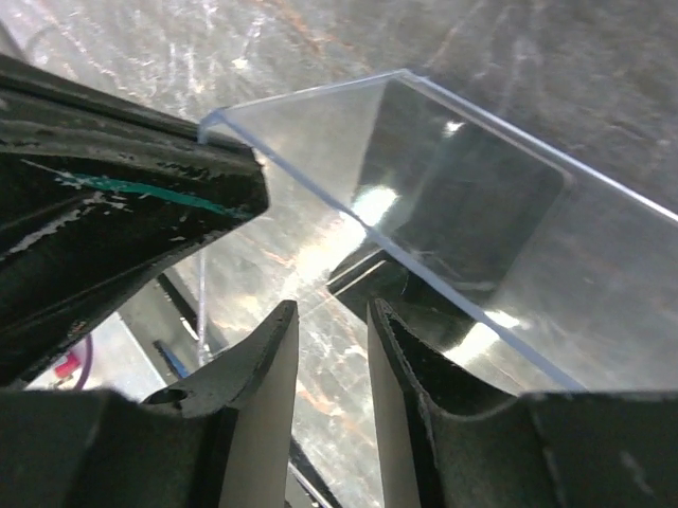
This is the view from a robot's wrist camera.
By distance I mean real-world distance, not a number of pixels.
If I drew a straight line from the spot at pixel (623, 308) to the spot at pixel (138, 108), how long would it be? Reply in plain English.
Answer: Around 11.8 centimeters, point to point.
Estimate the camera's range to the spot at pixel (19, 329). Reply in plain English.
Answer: 8.4 centimeters from the camera.
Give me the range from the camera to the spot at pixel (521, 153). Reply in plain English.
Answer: 11.4 centimeters from the camera.
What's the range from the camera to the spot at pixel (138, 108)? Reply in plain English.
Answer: It's 8.5 centimeters away.
